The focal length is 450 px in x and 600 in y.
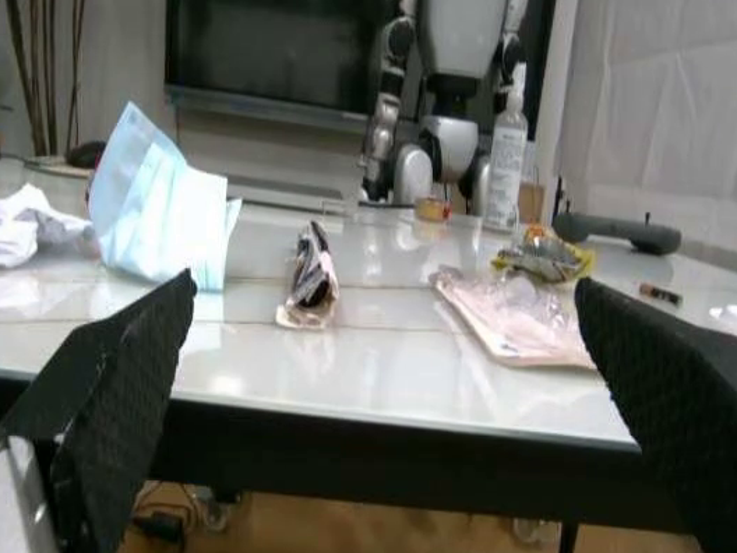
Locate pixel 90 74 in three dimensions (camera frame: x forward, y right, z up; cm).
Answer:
(241.0, -155.7, 84.7)

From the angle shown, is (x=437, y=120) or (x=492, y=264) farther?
(x=437, y=120)

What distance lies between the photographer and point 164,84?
245.5 centimetres

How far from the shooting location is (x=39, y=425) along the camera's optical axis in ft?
0.223

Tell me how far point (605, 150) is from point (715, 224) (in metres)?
0.618

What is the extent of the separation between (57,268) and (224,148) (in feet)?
7.789

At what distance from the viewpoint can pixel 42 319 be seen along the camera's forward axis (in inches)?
9.80

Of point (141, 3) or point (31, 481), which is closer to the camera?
point (31, 481)

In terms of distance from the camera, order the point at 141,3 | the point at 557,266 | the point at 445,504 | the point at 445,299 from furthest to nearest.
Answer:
the point at 141,3
the point at 557,266
the point at 445,299
the point at 445,504

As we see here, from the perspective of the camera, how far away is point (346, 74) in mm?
2420

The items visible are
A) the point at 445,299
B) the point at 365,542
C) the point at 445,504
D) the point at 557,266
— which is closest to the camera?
the point at 445,504

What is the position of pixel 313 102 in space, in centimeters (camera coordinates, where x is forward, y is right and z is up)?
(243.1, -29.9, 70.7)

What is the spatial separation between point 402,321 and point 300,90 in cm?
224.5

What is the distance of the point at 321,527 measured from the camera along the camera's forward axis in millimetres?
1393

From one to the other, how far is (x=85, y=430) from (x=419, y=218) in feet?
2.576

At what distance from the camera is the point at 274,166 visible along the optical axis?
2.575 m

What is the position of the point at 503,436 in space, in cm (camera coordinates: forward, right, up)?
(23.1, 6.7, -6.0)

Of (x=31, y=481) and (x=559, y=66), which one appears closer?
(x=31, y=481)

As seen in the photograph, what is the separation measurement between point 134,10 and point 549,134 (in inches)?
90.64

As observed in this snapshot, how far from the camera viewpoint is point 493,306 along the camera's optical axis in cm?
38.4

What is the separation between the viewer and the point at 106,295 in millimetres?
293

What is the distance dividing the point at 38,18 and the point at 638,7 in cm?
272.2

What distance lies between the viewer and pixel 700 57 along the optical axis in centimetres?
166.1
